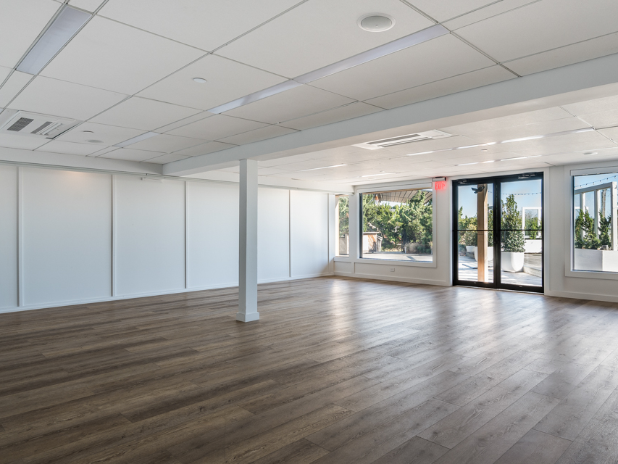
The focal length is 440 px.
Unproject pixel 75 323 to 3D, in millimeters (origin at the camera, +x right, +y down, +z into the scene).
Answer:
(-3358, 1335, 6760)

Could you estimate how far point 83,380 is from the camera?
164 inches

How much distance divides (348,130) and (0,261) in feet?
21.1

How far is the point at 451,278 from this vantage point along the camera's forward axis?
1016cm

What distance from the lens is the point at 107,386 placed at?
3992 mm

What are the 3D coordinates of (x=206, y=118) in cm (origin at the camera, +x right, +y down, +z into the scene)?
(-115, -131, 517)

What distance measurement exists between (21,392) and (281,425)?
2.39 metres

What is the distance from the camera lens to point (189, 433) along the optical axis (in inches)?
117

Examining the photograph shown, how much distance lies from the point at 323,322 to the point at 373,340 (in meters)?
1.24

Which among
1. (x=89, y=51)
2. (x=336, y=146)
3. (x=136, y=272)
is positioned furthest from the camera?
(x=136, y=272)

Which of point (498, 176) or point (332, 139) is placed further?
point (498, 176)

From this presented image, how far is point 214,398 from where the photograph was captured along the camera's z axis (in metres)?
3.58

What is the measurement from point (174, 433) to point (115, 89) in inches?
120

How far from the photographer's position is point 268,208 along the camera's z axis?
11.4m

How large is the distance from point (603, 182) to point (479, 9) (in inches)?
279

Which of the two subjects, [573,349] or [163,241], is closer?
[573,349]

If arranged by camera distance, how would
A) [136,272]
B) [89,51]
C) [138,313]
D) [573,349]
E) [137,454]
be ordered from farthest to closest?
[136,272], [138,313], [573,349], [89,51], [137,454]

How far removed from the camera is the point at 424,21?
2.68m

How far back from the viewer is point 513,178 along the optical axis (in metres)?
9.10

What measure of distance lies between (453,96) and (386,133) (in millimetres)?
905

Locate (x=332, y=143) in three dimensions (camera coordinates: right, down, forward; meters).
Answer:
(0.30, -1.09, 5.38)

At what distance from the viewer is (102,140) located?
6.63 metres

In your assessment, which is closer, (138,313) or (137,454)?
(137,454)
